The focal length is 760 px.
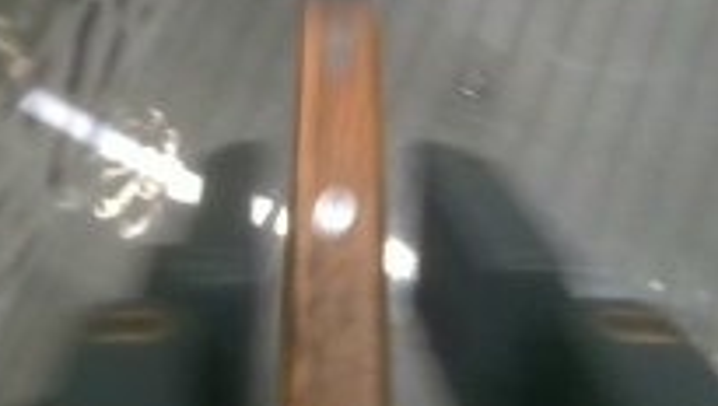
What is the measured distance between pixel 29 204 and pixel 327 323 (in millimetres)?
92

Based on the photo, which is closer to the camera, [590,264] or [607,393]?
[607,393]

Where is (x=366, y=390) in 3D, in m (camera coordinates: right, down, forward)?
(0.000, 0.021, 0.087)

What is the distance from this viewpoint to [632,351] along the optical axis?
67mm

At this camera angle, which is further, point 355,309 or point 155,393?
point 355,309

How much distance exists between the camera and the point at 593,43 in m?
0.187

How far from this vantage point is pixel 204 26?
179mm

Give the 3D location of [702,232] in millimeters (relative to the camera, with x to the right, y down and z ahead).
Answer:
(75, 6, 178)

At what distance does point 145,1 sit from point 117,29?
0.011m

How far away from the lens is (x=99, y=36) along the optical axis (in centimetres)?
14.8

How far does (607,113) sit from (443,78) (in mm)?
39

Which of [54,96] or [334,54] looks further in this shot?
[54,96]

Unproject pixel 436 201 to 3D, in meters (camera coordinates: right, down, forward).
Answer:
(0.009, 0.000, 0.093)

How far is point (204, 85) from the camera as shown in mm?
176

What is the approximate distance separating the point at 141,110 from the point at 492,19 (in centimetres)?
8.7

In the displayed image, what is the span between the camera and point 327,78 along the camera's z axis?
0.094 m

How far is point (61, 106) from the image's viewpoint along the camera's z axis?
0.147m

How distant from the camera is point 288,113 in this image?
0.577 ft

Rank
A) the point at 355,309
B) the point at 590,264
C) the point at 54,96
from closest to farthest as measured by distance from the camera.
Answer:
the point at 355,309 → the point at 54,96 → the point at 590,264

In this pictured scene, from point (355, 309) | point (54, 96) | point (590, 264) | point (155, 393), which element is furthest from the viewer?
point (590, 264)

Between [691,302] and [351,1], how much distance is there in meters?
0.115

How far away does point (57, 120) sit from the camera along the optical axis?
0.486 ft
